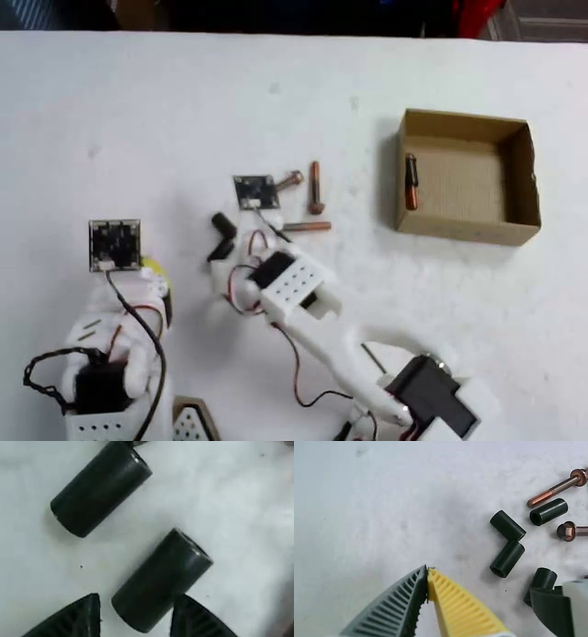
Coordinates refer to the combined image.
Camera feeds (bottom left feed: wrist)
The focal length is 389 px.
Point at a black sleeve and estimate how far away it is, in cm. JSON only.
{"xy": [163, 578], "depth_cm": 12.6}
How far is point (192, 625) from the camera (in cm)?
11.4
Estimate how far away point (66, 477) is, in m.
0.145
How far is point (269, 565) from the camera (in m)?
0.128
